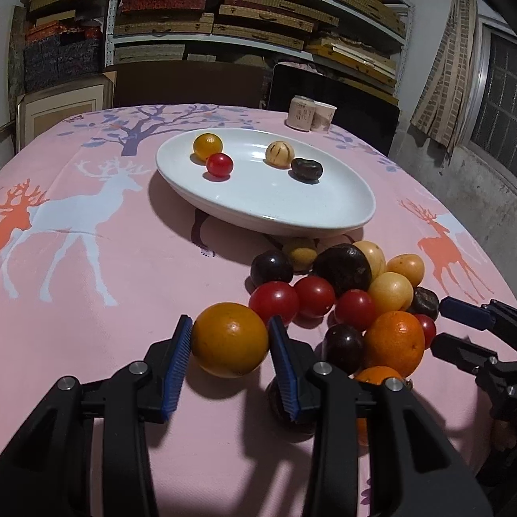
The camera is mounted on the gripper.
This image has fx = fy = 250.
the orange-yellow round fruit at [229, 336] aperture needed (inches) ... 1.4
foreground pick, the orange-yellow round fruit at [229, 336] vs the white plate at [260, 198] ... orange-yellow round fruit
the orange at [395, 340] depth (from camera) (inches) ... 4.5
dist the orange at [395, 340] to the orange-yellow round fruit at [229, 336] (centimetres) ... 10.0
